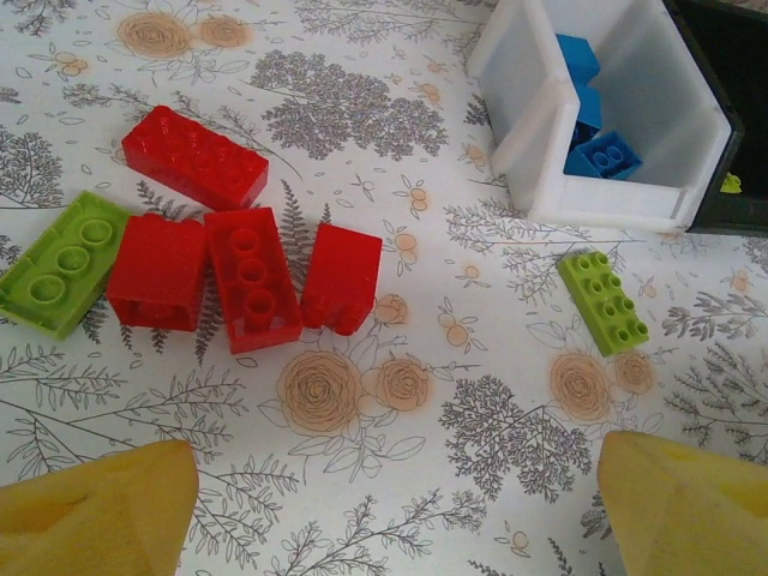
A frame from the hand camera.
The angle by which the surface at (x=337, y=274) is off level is 1°.
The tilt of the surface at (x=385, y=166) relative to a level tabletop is 0°.
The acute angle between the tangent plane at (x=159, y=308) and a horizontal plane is 86°.
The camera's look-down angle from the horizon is 59°.
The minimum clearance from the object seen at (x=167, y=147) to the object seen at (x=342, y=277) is 40 mm.
